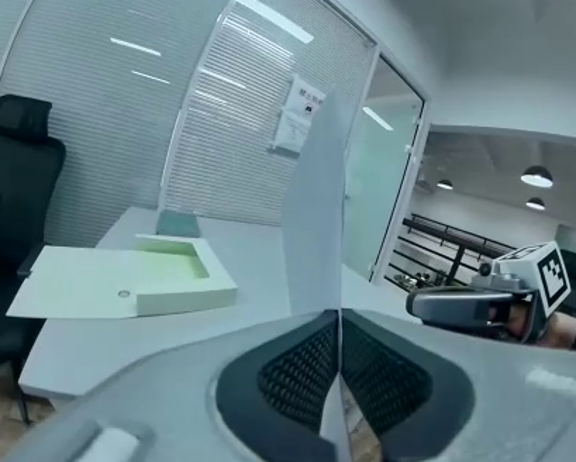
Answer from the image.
**Which is at a greater distance from the camera, the spot at 369,54 or the spot at 502,306? Format: JSON**
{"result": "spot at 369,54"}

**What's the depth to the spot at 483,154 (millimetres)? No need to be exact. Format: JSON**
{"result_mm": 2853}

**depth of the spot at 226,299
In millimetres, please. No need to be exact. Format: JSON**
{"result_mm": 550}

**Depth-wise, which is further back, the spot at 400,182 or the spot at 526,273? Format: JSON**
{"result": "spot at 400,182"}

